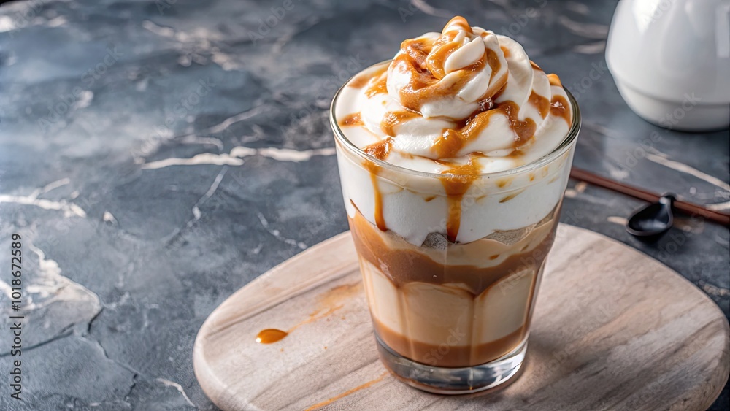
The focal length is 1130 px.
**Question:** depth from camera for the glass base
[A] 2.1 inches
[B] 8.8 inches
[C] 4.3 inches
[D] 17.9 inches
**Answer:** [D] 17.9 inches

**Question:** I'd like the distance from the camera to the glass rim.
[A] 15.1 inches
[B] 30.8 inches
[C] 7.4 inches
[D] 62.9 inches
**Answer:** [A] 15.1 inches

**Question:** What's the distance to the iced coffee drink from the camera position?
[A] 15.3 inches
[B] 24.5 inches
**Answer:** [A] 15.3 inches

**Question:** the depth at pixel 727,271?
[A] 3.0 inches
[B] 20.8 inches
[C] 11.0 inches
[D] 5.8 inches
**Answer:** [B] 20.8 inches

